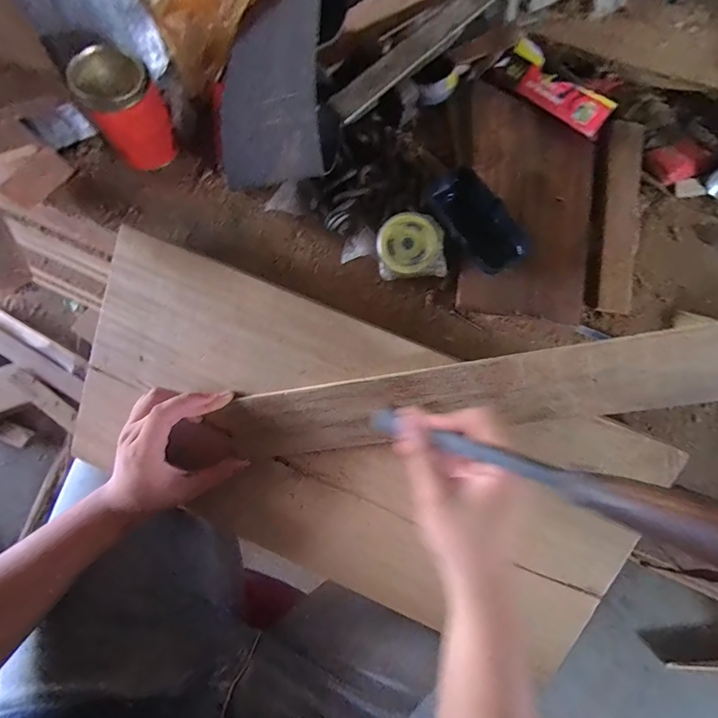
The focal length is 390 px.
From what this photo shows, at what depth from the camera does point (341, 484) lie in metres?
0.386

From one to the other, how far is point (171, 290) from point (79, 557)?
0.831 feet

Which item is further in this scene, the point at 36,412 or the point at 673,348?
the point at 36,412

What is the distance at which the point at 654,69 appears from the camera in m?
0.428

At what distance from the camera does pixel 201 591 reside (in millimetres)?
402

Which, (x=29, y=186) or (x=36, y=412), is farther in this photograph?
(x=36, y=412)

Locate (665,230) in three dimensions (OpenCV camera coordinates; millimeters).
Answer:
(338, -142, 430)

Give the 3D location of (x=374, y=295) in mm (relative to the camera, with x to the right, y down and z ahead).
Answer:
(17, -67, 414)

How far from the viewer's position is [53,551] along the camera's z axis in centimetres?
33.9

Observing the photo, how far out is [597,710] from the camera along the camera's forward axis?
0.840m

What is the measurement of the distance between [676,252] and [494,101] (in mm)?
256

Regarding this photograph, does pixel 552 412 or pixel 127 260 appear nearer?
pixel 552 412

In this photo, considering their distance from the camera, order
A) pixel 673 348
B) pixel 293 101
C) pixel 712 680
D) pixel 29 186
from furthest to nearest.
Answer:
pixel 712 680, pixel 29 186, pixel 293 101, pixel 673 348

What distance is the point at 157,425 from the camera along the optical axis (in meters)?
0.344

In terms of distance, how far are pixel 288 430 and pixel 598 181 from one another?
408 millimetres

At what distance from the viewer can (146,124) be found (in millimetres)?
383

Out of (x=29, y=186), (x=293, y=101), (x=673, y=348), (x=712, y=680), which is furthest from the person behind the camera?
(x=712, y=680)

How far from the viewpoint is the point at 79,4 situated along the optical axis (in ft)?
1.254

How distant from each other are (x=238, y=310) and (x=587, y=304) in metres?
0.354

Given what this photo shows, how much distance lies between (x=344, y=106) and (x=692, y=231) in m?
0.398

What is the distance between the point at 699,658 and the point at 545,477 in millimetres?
1039

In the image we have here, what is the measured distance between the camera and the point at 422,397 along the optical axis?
35.1 centimetres

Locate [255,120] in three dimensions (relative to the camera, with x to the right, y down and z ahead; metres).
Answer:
(-0.097, -0.223, 0.365)
